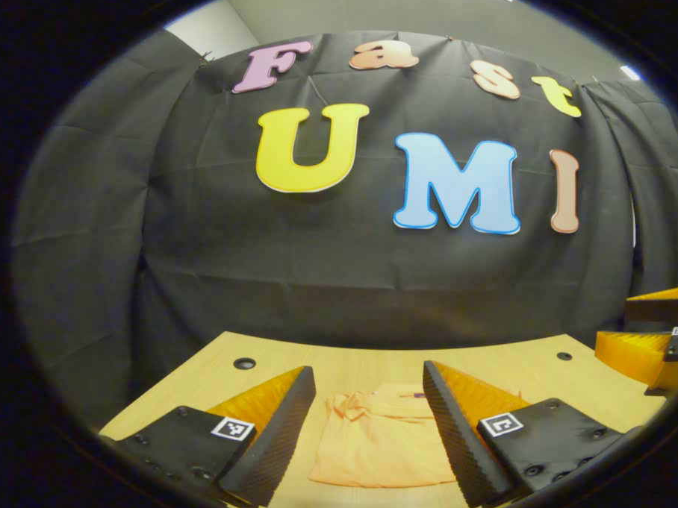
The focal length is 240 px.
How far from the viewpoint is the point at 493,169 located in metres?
0.596

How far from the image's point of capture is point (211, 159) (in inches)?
28.01

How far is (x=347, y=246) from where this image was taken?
2.303ft

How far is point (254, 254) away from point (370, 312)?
41.4 centimetres

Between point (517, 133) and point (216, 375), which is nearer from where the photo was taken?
point (216, 375)

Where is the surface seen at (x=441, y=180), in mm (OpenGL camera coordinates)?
(298, 252, -629)

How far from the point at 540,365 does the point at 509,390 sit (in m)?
0.171

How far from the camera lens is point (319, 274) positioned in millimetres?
712

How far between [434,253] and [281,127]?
68.2 cm

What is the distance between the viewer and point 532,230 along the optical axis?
56.9 centimetres

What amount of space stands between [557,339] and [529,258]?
363 mm

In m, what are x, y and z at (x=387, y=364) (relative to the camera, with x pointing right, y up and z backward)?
(0.119, -0.324, -0.546)

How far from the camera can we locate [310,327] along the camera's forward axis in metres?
0.722

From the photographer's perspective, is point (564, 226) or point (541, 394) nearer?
point (541, 394)

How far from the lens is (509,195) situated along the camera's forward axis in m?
0.590

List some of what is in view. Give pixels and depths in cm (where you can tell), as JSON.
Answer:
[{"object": "wooden table", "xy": [367, 362], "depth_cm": 55.9}, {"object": "orange shirt", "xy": [378, 443]}]

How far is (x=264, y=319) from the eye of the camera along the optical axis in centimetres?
73.3

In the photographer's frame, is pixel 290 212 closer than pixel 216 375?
No
